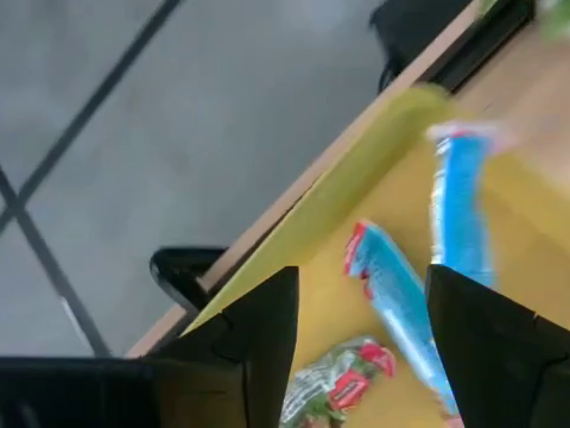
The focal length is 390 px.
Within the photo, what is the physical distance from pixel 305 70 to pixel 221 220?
55.5 centimetres

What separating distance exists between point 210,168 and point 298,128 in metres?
0.337

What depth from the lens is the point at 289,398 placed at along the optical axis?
0.256m

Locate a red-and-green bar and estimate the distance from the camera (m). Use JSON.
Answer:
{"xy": [336, 386], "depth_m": 0.247}

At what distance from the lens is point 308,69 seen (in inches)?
48.01

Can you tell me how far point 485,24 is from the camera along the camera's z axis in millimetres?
224

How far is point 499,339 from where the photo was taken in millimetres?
63

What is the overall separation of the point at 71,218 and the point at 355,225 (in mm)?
1587

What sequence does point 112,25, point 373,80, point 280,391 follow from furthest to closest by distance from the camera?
point 112,25 > point 373,80 > point 280,391

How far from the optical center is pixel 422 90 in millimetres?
195

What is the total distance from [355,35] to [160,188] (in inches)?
32.96

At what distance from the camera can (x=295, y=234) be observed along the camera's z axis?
0.784 ft

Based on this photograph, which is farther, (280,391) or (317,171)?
(317,171)

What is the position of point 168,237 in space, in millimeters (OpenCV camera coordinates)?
(-405, 81, 1377)

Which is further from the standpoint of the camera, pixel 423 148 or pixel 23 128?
pixel 23 128

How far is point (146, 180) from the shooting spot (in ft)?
4.730

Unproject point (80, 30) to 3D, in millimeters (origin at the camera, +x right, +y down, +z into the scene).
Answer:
(-845, -761, 1659)

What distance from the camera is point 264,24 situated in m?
1.304
